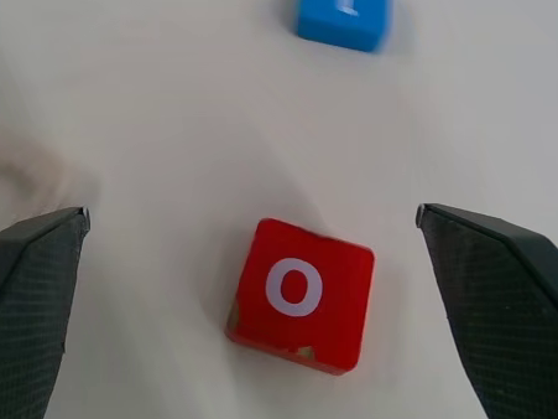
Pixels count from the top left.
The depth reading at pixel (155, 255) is 12.7 cm.
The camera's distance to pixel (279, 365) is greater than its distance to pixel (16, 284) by 5.4 cm.
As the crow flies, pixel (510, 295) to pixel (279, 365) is 6.1 cm.
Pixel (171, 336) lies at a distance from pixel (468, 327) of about 6.7 cm.
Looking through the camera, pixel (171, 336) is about 11.9 cm away.
